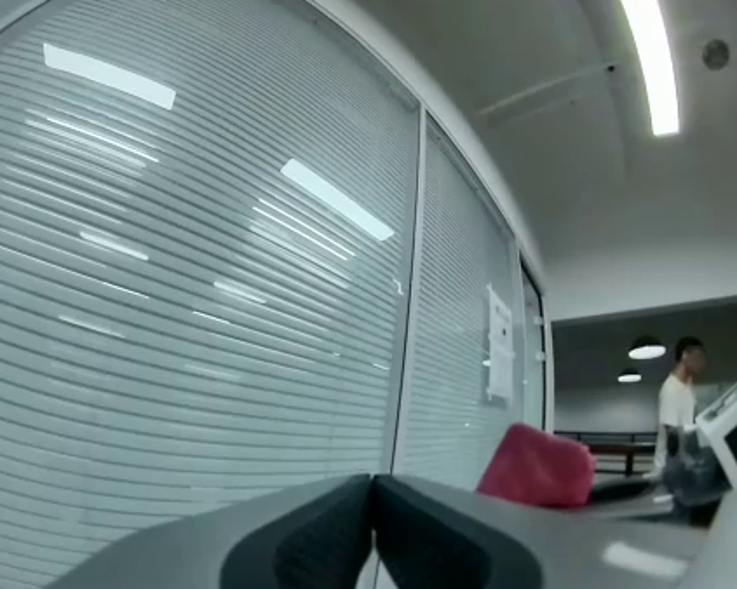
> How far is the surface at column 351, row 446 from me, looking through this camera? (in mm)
478
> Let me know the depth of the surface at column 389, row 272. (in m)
0.680
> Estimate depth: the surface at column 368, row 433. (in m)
0.518
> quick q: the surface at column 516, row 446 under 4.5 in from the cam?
No
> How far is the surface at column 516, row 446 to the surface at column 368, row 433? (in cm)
42.1
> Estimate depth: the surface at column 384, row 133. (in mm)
835
